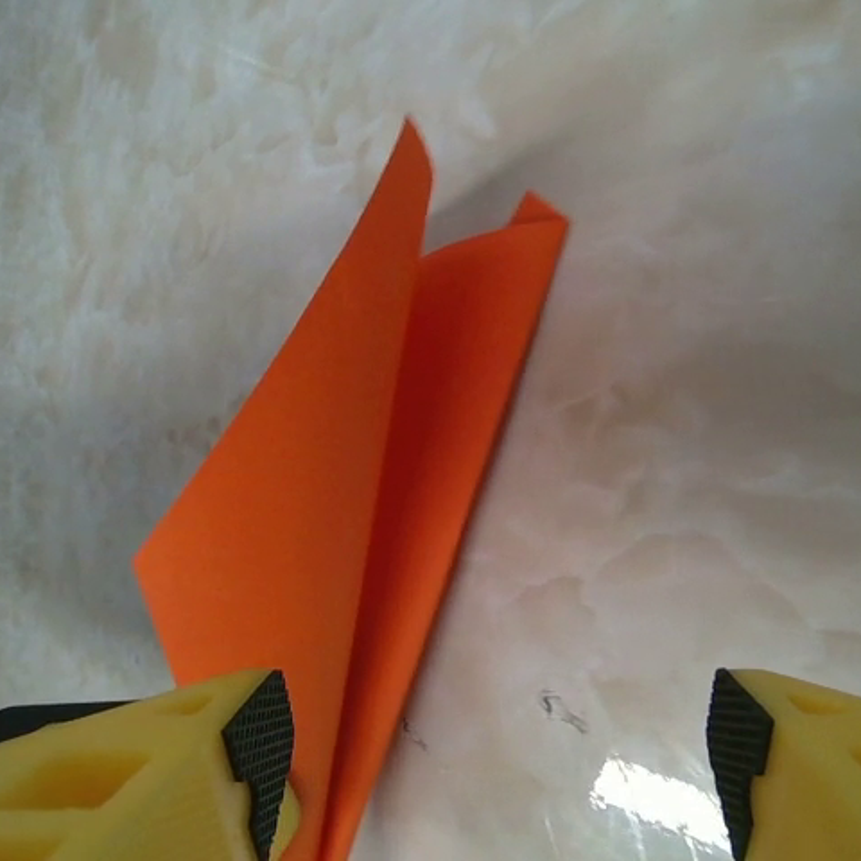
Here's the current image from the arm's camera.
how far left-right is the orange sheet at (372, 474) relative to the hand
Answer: Roughly 2.8 cm to the left for the orange sheet at (372, 474).
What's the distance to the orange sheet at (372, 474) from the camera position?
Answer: The depth is 15.9 cm.
